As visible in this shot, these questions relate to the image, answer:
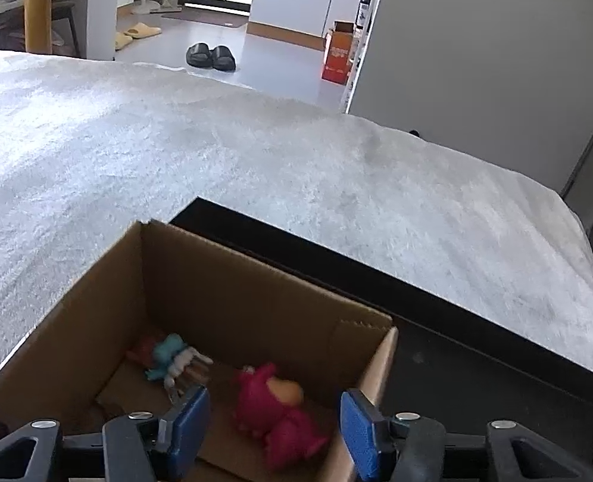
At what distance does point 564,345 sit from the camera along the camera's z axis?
37.6 cm

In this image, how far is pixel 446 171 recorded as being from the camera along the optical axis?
576 mm

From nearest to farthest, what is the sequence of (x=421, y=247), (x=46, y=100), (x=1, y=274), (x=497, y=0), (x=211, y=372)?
1. (x=211, y=372)
2. (x=1, y=274)
3. (x=421, y=247)
4. (x=46, y=100)
5. (x=497, y=0)

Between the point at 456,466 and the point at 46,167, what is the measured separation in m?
0.467

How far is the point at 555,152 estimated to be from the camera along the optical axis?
1410 mm

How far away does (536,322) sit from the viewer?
0.392 m

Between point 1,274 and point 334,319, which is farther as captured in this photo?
point 1,274

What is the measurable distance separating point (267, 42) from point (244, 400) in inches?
97.65

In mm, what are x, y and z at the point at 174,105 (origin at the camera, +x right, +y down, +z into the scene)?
(-166, -191, 584)

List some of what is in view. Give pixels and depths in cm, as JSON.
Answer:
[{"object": "open cardboard box", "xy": [250, 285], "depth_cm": 22.9}, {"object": "white blanket", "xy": [23, 165], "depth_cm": 40.9}, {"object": "black tray", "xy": [500, 367], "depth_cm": 32.2}]

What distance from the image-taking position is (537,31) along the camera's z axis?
1190 mm

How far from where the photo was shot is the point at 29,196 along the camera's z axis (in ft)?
1.215

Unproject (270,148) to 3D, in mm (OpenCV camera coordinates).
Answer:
(-32, -114, 539)

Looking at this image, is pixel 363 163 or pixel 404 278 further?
pixel 363 163

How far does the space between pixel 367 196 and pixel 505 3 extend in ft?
3.797

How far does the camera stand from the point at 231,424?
239 mm

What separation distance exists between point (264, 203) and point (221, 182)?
0.054 m

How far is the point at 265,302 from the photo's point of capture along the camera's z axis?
0.231 m
